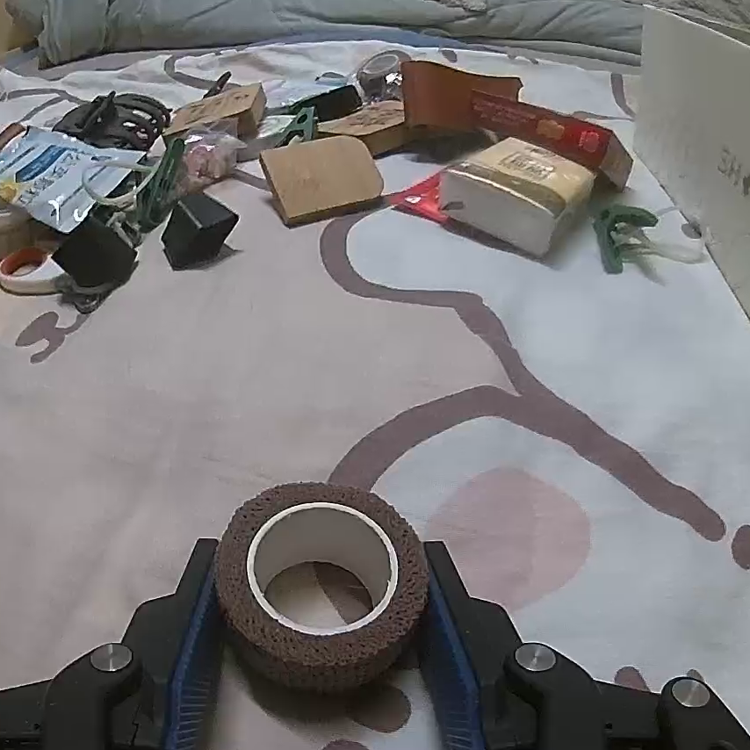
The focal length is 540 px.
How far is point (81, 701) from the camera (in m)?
0.064
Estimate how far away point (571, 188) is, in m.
0.210
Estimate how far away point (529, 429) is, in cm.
15.0
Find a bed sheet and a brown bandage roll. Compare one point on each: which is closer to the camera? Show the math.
Bed sheet: at (597, 441), depth ≈ 14.6 cm
Brown bandage roll: at (290, 524), depth ≈ 11.2 cm
Comparison: 11.2 < 14.6
Closer: brown bandage roll
